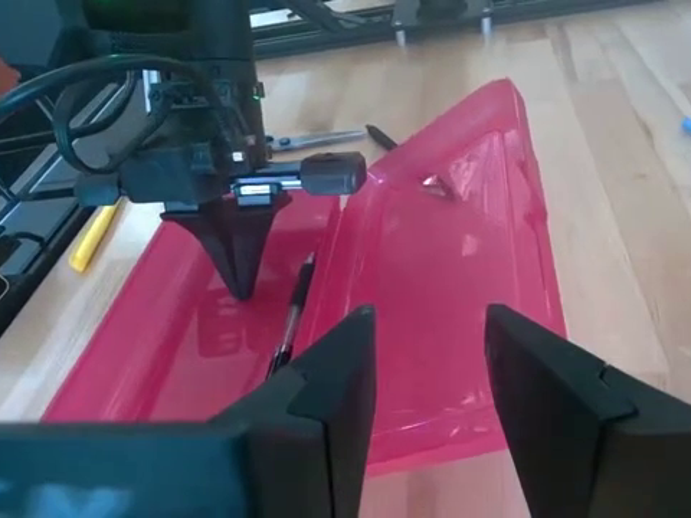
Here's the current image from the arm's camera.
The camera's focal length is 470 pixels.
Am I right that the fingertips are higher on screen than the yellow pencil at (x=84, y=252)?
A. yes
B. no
B
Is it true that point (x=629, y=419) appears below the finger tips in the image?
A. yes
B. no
A
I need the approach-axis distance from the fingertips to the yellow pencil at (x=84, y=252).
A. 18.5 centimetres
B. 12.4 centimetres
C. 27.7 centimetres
C
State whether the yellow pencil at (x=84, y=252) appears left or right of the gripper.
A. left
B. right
A
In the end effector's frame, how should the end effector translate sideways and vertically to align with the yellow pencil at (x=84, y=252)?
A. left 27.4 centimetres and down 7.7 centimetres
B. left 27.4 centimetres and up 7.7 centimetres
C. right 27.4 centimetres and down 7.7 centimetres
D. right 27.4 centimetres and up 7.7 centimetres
A
